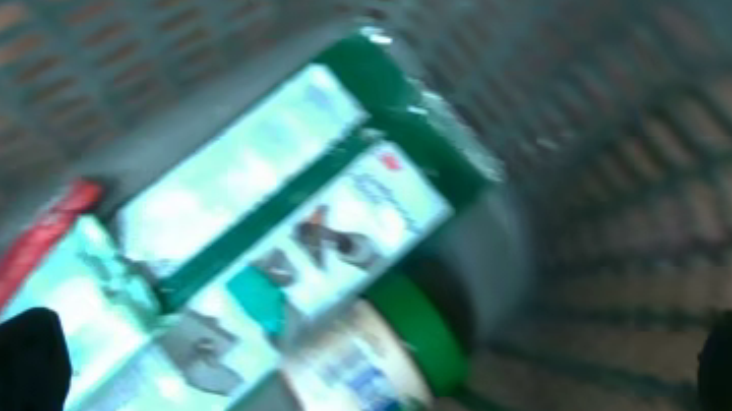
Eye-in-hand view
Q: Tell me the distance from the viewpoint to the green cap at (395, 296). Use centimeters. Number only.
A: 36.0
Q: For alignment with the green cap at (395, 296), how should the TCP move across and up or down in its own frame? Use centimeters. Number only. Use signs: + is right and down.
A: 0.9, 17.6
